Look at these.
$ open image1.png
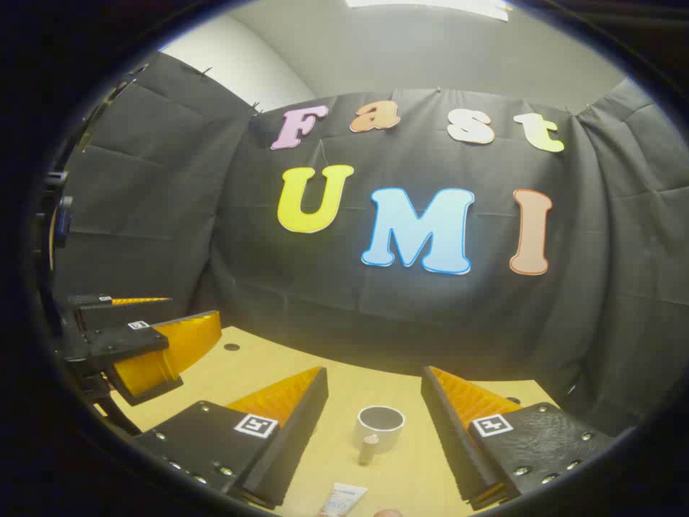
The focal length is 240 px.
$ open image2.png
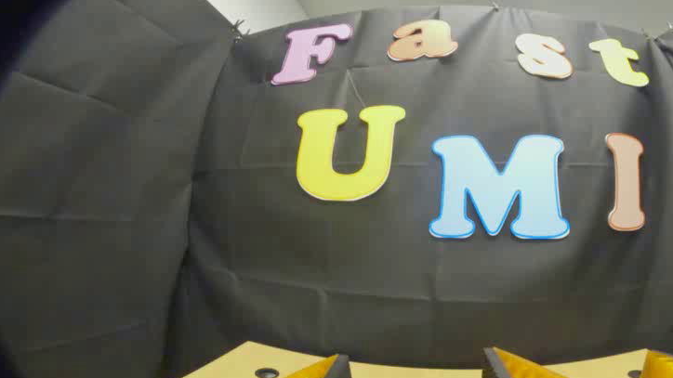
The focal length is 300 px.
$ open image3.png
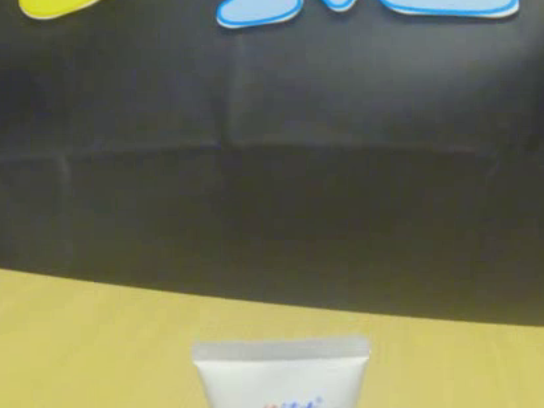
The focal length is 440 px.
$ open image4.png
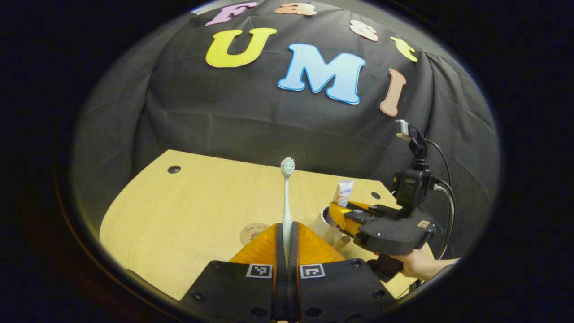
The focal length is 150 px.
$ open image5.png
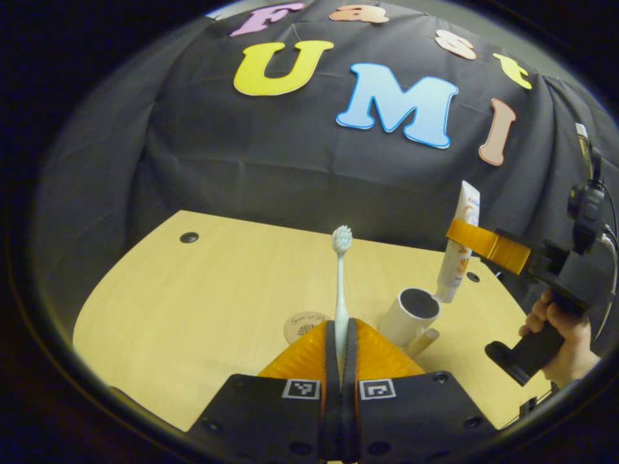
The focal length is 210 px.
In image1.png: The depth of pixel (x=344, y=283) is 77.1 cm.
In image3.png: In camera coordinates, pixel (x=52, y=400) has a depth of 27.6 cm.
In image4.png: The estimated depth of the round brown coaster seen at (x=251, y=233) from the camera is 35.7 cm.
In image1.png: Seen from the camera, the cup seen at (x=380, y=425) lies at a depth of 28.9 cm.
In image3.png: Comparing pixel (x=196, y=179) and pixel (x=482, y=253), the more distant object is pixel (x=196, y=179).
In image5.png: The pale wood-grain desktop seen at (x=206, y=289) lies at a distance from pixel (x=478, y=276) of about 93.8 cm.
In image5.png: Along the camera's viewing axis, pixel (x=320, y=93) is 58.7 cm out.
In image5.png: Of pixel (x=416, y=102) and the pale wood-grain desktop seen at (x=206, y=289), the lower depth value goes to the pale wood-grain desktop seen at (x=206, y=289).
